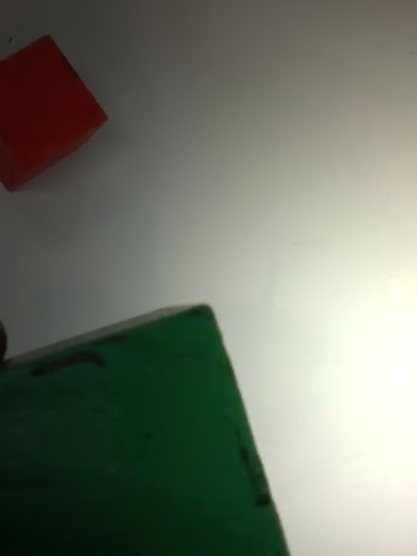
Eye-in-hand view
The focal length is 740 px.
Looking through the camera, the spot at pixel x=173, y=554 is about 0.10m away.
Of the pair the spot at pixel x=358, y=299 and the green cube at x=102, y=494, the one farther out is the spot at pixel x=358, y=299.
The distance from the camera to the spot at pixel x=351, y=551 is 0.44m.
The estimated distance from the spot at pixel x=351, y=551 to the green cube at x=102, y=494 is 0.38m.
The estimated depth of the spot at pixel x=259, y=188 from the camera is 0.44m.
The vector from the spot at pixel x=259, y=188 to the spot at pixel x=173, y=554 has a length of 0.36m.
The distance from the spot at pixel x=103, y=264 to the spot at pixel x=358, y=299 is 0.16m.
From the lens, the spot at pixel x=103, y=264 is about 0.40m away.
